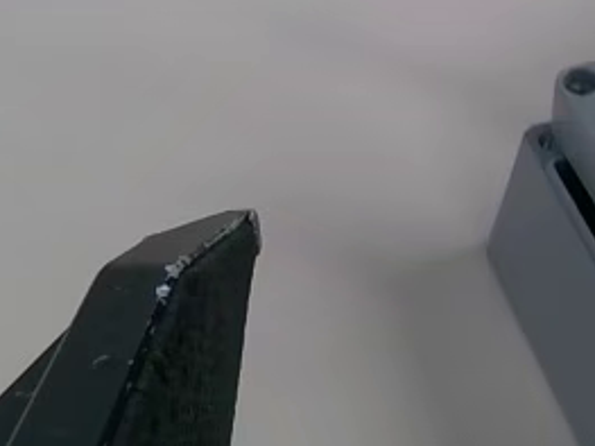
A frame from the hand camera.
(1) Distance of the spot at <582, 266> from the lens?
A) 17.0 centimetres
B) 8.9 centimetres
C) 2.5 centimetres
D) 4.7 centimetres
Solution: A)
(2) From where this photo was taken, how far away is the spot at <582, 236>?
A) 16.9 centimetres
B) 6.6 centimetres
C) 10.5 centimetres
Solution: A)
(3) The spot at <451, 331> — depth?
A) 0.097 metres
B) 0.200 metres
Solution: B)
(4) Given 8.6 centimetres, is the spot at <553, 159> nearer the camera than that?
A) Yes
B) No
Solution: B)
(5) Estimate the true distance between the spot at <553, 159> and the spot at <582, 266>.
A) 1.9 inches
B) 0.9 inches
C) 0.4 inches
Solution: B)
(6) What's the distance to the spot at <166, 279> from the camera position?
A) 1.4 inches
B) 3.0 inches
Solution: B)
